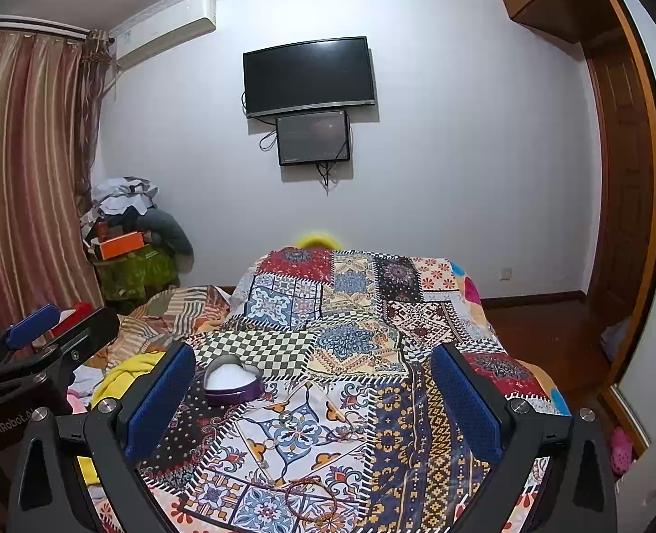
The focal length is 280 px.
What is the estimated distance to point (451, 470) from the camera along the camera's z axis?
0.216m

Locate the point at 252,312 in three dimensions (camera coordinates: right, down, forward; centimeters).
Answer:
(-20.1, 12.4, 72.8)

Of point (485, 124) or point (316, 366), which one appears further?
point (485, 124)

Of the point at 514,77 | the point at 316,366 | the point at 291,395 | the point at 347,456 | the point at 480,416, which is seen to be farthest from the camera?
the point at 514,77

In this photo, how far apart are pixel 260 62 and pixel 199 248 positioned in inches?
49.73

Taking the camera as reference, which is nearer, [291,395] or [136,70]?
[291,395]

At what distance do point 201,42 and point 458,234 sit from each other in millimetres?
2097

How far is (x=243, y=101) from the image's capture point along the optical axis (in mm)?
1425

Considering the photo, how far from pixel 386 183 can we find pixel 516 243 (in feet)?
3.163

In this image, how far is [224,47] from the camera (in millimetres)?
1299

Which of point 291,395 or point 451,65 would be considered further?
point 451,65

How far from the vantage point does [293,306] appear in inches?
31.50

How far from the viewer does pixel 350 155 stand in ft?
4.734

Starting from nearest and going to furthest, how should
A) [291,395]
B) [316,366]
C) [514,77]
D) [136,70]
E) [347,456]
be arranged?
[347,456]
[291,395]
[316,366]
[514,77]
[136,70]

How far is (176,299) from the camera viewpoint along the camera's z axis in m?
1.140

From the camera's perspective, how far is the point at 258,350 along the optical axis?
0.510m

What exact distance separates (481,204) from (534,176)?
462 millimetres

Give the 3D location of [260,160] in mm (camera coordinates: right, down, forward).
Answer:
(-392, -625, 1546)

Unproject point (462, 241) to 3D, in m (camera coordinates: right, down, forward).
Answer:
(0.831, -0.152, 1.594)

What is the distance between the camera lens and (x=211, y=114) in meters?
1.463

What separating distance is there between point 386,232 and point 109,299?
1.841 m

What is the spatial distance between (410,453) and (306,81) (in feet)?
5.332

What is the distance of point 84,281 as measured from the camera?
1.302 m
